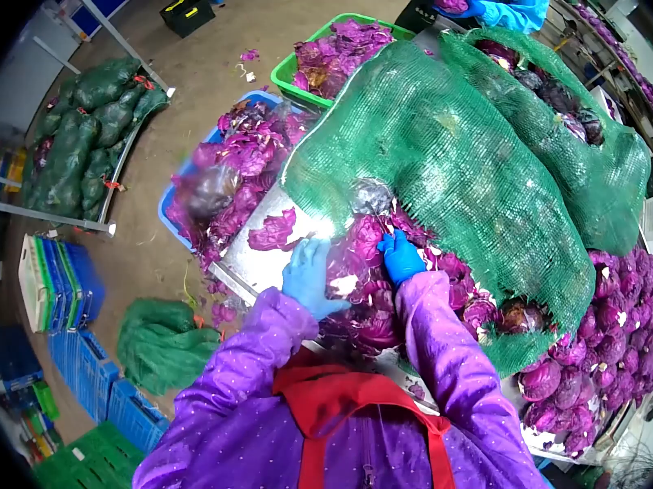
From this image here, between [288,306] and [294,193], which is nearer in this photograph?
[288,306]

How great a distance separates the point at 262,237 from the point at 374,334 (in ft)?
1.015

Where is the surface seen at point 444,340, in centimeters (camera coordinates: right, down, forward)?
(16.7, 13.8, 31.3)

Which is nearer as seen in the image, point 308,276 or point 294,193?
point 308,276

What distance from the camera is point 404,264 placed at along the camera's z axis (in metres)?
0.419

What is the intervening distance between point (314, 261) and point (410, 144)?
0.961ft

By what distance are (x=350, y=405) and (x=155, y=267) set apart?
1486 millimetres

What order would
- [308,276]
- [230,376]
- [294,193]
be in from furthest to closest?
[294,193]
[308,276]
[230,376]

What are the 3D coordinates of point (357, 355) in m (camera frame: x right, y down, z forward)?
(0.061, 0.228, 0.479)

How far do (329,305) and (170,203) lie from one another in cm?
69.3

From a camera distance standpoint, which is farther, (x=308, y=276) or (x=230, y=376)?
(x=308, y=276)

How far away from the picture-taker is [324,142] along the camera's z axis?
1.525ft

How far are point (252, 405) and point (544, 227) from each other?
0.560 meters

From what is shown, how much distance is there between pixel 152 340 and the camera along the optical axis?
0.970 m

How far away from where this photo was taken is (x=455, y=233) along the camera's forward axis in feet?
1.464

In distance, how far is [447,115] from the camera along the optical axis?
40.4cm

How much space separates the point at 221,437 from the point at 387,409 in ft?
0.638

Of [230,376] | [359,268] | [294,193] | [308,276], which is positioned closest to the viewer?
[230,376]

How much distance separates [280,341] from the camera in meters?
0.331

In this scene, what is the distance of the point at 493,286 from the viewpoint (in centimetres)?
47.3

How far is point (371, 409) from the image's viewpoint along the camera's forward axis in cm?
25.0

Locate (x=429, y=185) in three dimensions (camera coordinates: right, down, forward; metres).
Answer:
(0.191, -0.111, 0.432)

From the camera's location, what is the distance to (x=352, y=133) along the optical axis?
0.453 meters
